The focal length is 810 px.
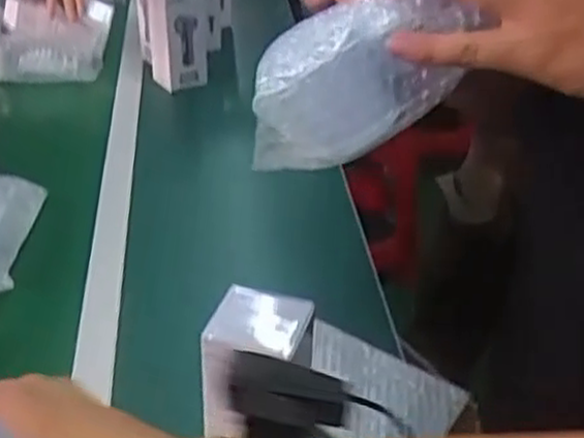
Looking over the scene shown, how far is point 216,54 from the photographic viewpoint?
138.8 cm

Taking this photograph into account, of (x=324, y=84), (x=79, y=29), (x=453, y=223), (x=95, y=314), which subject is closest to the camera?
(x=324, y=84)

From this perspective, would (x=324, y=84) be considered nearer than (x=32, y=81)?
Yes

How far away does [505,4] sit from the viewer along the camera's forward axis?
40.3 cm

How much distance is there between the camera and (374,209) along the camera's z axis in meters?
2.029

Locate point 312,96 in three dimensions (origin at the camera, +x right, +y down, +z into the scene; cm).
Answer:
(1.0, -6.0, 39.7)

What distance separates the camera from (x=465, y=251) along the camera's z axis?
1.187 meters

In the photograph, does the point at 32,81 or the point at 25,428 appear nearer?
the point at 25,428

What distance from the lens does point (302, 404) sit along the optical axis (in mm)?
414

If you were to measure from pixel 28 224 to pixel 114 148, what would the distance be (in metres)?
0.510

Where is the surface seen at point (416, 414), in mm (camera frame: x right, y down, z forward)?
(118, 186, 772)

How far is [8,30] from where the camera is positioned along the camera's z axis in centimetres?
134.6

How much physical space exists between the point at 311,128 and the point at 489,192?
31.24 inches

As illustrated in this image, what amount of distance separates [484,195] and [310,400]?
79.9 cm

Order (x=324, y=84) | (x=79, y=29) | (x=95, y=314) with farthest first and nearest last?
1. (x=95, y=314)
2. (x=79, y=29)
3. (x=324, y=84)

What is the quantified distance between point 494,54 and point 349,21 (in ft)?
0.241

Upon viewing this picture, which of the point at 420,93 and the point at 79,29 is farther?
the point at 79,29

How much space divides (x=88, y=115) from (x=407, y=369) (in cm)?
85.1

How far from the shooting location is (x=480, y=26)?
41.5 cm

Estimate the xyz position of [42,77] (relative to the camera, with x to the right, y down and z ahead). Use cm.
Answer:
(-41.2, -23.4, 132.5)

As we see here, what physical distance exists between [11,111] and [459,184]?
75.8cm

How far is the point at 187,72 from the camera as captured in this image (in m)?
1.292

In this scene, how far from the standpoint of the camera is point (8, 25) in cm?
133.6
